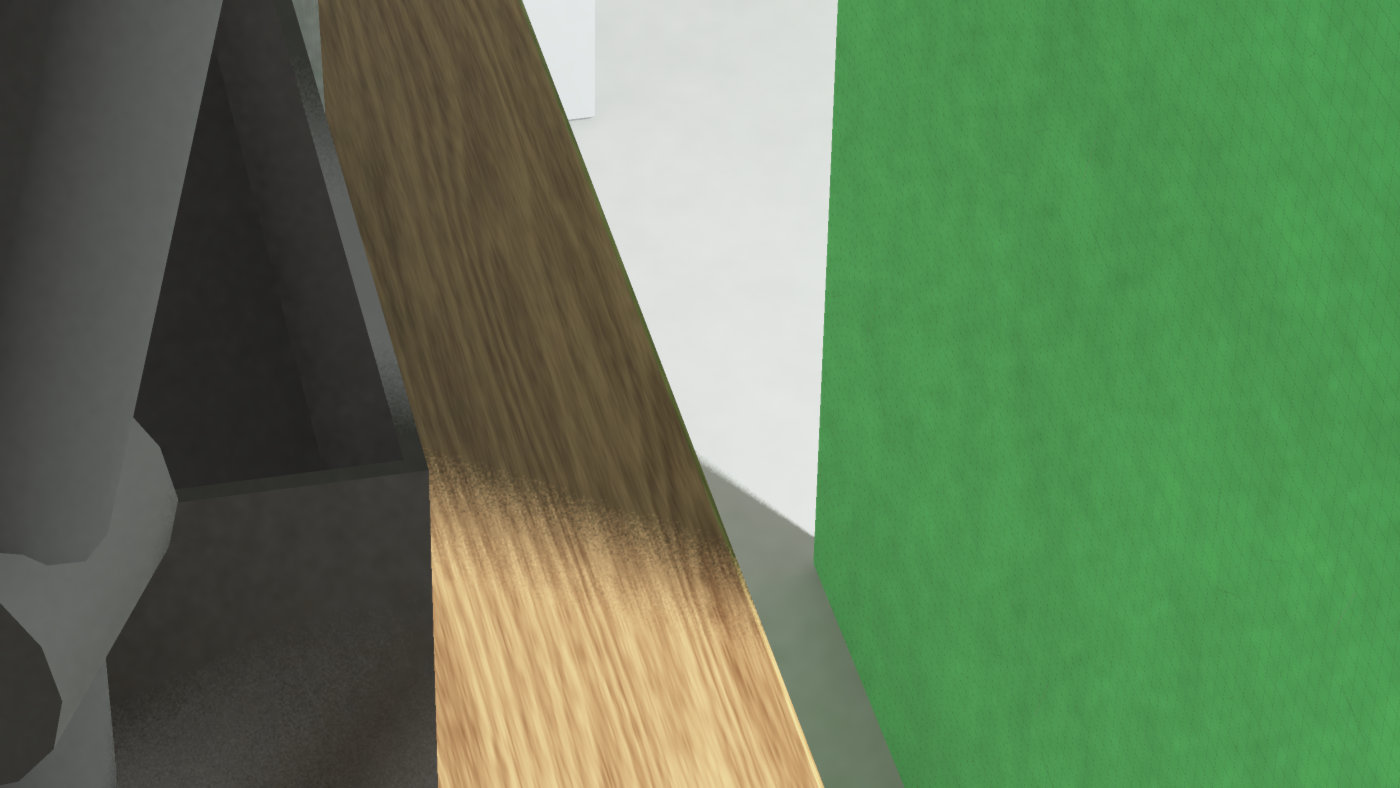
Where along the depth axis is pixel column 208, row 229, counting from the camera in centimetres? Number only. 123.7
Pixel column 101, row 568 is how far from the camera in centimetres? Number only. 85.3
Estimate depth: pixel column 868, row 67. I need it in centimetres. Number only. 214.5
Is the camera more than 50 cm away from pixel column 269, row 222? yes
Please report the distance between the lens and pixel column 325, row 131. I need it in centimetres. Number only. 106.9
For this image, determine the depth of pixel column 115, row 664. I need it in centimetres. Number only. 97.0
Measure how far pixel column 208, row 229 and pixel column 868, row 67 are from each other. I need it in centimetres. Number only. 94.6
